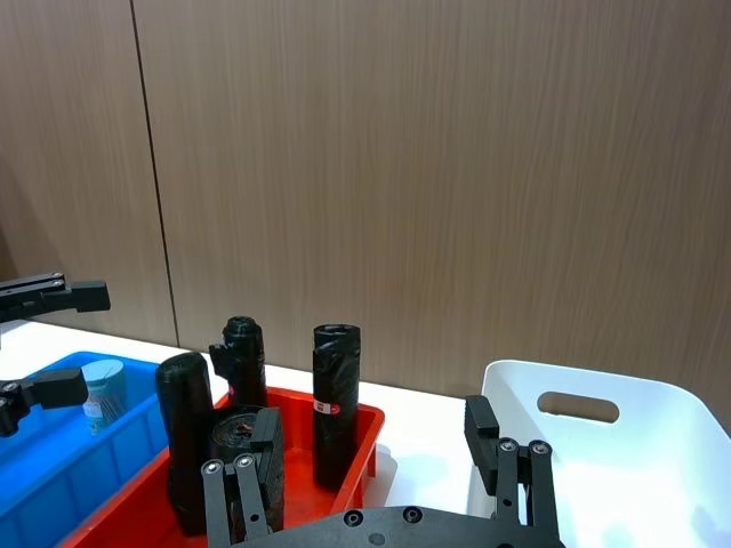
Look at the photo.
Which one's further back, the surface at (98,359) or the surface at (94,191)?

the surface at (94,191)

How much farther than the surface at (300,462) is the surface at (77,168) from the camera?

20.9 cm

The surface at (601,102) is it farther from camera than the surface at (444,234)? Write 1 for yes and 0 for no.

0

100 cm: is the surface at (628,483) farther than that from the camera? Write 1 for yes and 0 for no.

0

